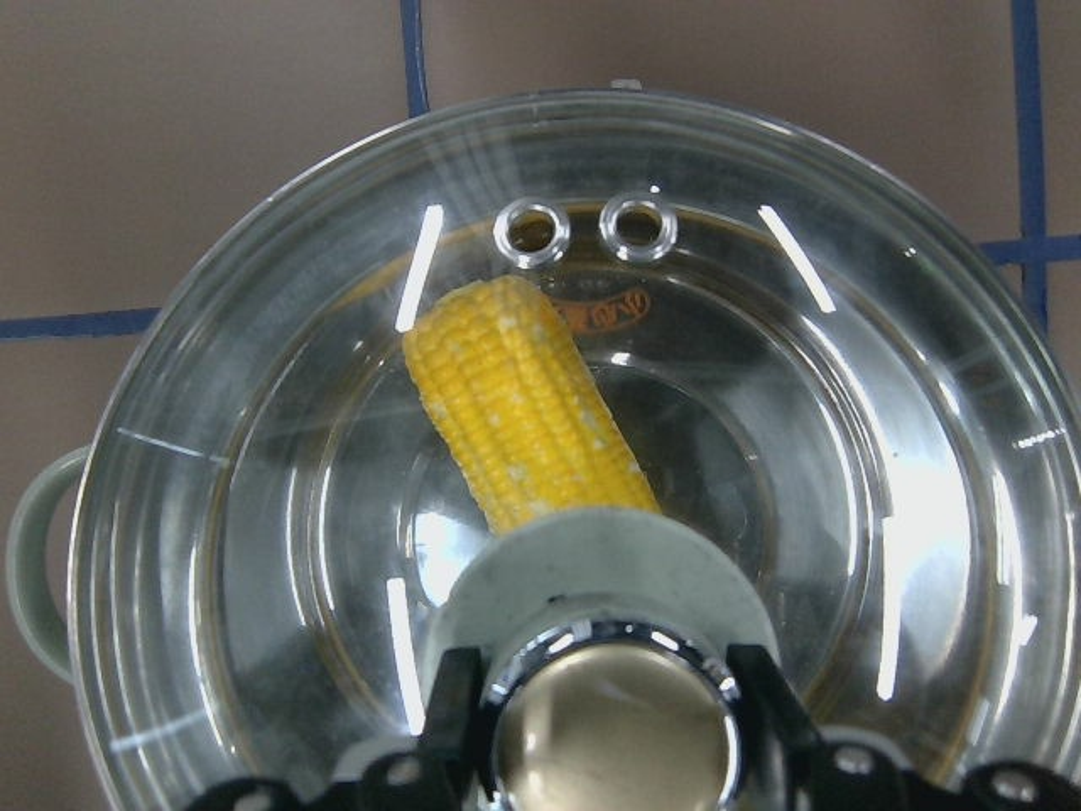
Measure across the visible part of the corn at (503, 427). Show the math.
True size: about 4.7 cm
Opposite edges: (453, 453), (593, 382)
Size in the image = sqrt((593 - 453)^2 + (453 - 382)^2) = 157 px
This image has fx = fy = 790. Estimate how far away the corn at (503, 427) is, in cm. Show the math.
Distance from the camera = focal length * true size / size in the image = 790 * 4.7 / 157 = 23.6 cm
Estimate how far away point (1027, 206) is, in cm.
30.9
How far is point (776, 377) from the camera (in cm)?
27.2
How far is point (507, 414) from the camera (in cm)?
22.4
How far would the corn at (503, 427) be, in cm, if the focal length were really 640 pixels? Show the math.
Distance from the camera = focal length * true size / size in the image = 640 * 4.7 / 157 = 19.2 cm
